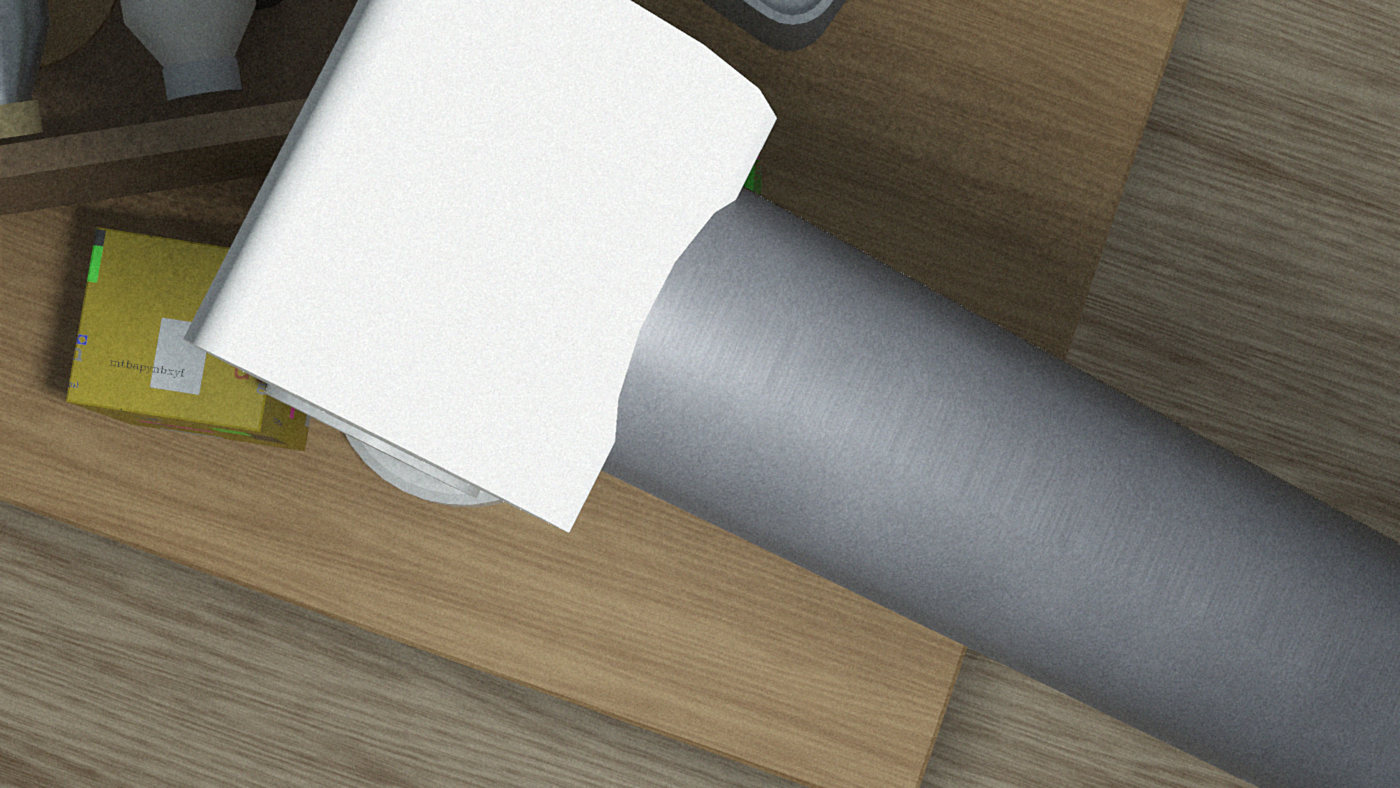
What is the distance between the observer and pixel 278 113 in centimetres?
102.0

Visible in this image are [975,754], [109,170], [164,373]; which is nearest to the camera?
[164,373]

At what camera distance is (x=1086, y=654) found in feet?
1.773

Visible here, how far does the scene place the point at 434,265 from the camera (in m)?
0.464

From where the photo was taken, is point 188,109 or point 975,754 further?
point 975,754

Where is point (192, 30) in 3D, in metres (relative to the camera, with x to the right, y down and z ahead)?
(-0.201, -0.144, 1.034)

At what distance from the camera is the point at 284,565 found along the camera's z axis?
1079 mm

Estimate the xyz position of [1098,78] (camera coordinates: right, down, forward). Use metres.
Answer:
(0.168, -0.133, 1.098)

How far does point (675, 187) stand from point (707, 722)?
618mm

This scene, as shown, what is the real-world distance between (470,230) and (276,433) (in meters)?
0.558

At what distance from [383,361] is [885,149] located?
2.146 ft

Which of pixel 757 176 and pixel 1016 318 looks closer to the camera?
pixel 757 176

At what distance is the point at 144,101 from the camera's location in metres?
1.093

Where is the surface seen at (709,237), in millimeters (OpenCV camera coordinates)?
(2, -30, 494)

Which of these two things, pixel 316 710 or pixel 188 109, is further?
pixel 316 710

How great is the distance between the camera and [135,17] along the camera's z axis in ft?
3.396

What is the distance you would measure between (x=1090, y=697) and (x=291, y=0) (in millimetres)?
639

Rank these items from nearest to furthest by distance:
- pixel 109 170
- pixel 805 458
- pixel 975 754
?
pixel 805 458, pixel 109 170, pixel 975 754

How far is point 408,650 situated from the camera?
172.3 cm

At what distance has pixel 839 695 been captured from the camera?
1075mm

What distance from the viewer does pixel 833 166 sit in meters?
1.094

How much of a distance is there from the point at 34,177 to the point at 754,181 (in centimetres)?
28.3

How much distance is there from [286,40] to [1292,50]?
881mm
